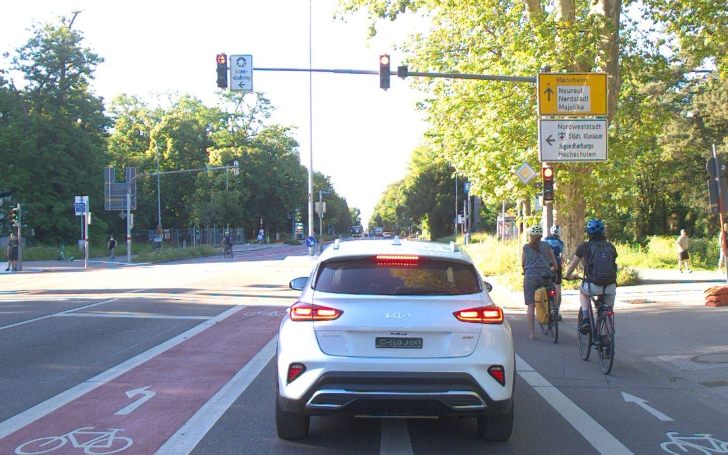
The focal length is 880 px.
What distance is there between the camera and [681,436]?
6861 millimetres

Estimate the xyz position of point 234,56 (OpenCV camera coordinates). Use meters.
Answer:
(-3.34, -4.20, 22.80)

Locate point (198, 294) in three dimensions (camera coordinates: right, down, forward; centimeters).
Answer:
(-417, 160, 2231)

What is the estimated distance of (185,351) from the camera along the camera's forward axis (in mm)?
11633

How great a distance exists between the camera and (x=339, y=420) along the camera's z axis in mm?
6045

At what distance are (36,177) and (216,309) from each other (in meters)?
49.0

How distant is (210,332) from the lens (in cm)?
1404

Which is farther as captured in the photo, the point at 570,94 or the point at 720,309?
the point at 570,94

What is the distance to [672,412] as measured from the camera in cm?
786

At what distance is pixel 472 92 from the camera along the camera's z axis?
1076 inches

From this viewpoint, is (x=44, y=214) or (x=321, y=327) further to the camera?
(x=44, y=214)

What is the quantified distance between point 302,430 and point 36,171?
6087 centimetres

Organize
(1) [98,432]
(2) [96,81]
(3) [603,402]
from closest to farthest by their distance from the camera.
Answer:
(1) [98,432]
(3) [603,402]
(2) [96,81]

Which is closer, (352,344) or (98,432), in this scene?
(352,344)

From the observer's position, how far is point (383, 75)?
73.3ft

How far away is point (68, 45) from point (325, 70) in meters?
46.0

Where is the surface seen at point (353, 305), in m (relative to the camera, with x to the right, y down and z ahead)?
(-0.07, 0.52, 6.17)

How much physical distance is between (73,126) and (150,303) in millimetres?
52010

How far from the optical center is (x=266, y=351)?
11.7m

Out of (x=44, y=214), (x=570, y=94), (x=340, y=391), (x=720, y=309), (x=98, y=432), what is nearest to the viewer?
(x=340, y=391)

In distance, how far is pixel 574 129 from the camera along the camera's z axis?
22.1 metres

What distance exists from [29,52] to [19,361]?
59.0 meters

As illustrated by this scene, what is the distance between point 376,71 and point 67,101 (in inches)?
1810
